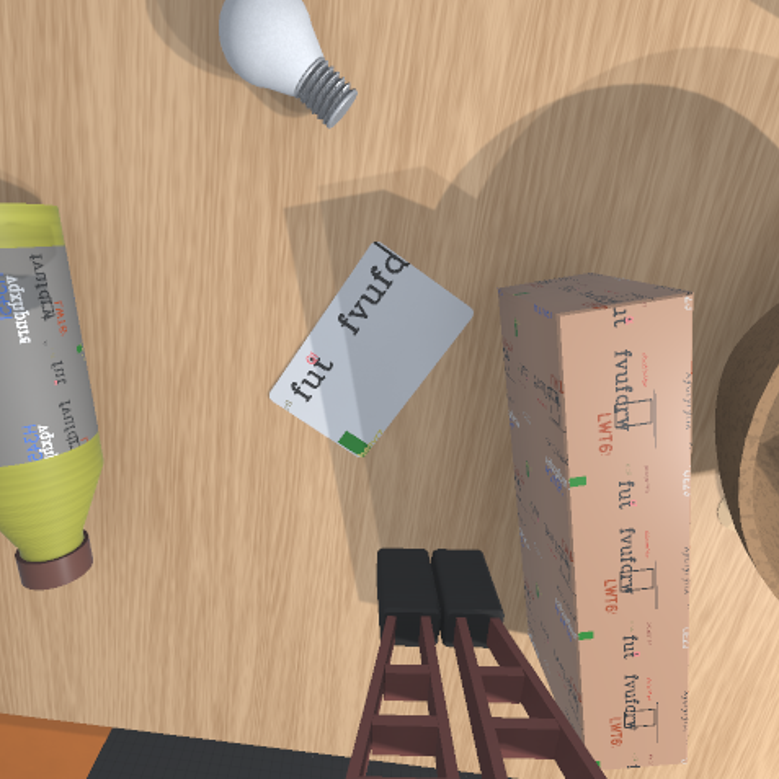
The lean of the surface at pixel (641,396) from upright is 90°.
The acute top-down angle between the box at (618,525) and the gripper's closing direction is 80°.
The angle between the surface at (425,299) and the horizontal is 0°.
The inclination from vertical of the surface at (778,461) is 35°.
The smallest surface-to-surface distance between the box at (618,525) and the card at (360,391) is 11 millimeters.
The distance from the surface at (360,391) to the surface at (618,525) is 115 millimeters.
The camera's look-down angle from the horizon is 73°.
